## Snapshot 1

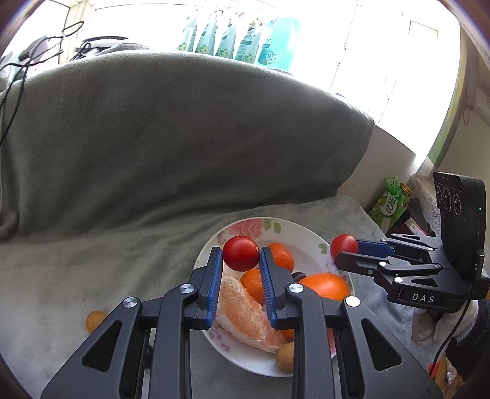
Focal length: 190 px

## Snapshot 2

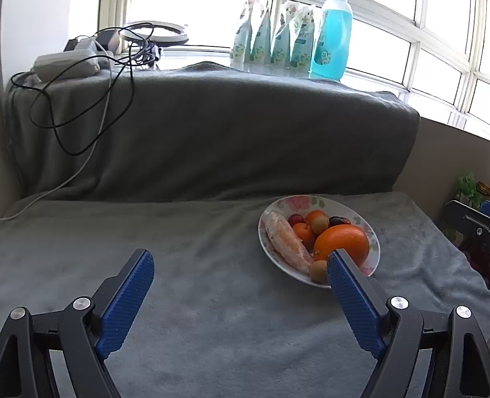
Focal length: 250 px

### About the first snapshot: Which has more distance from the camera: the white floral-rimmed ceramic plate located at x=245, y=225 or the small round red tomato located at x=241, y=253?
The white floral-rimmed ceramic plate

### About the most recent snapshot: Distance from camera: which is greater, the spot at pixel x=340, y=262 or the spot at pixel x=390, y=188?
The spot at pixel x=390, y=188

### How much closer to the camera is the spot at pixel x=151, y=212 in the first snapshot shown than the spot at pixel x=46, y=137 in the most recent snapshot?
7.9 cm

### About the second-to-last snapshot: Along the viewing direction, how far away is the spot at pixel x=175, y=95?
15.3 cm

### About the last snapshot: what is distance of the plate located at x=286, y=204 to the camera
38.7 cm

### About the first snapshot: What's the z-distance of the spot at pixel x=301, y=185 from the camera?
33.0 cm

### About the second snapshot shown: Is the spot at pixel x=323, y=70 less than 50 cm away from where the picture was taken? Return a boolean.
False

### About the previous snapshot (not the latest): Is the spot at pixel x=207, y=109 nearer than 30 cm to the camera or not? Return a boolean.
True

